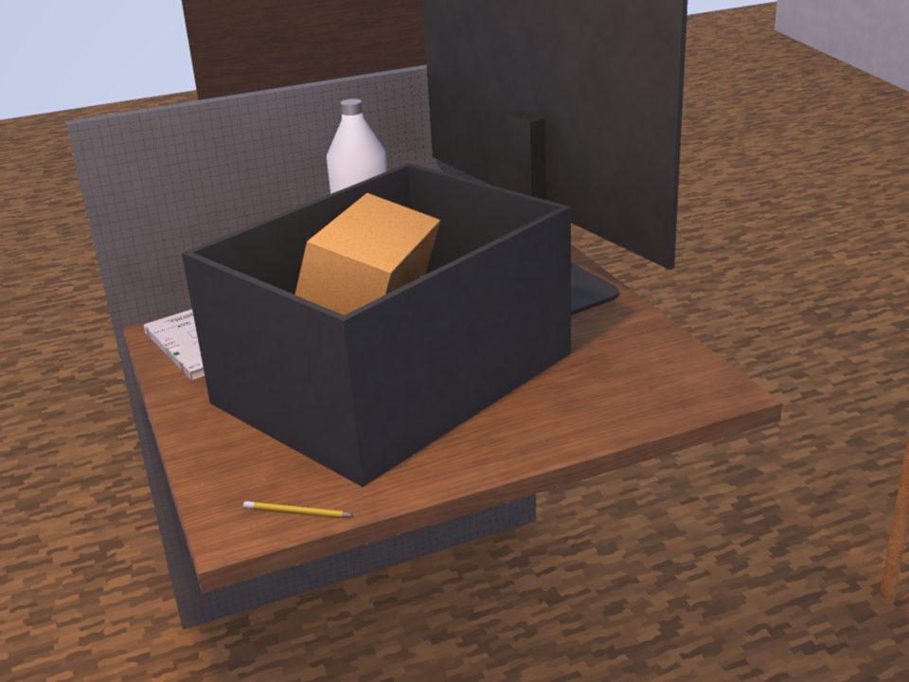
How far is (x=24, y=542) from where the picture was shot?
2.382m

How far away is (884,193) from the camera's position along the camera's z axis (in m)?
3.893

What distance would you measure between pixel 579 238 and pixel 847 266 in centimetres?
86.6

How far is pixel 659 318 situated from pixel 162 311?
0.822m

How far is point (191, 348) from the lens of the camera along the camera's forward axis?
156.0 cm

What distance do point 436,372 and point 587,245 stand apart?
2395 millimetres

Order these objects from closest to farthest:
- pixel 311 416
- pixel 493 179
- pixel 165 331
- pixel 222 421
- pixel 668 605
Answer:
pixel 311 416 → pixel 222 421 → pixel 165 331 → pixel 493 179 → pixel 668 605

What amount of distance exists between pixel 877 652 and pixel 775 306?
138.8cm

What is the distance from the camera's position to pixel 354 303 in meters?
1.292

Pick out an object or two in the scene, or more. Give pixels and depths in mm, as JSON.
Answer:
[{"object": "box", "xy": [365, 254], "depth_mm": 1287}]

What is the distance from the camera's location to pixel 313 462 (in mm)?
1314

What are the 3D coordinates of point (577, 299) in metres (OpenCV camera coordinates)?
(0.186, -0.062, 1.640)

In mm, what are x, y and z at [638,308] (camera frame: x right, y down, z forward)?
(277, -49, 1627)

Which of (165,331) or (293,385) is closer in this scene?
(293,385)

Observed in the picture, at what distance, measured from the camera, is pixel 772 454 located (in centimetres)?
252.6

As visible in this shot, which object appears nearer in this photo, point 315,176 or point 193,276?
point 193,276

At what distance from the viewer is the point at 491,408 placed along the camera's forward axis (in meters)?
1.401

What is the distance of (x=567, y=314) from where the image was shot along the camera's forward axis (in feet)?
4.858
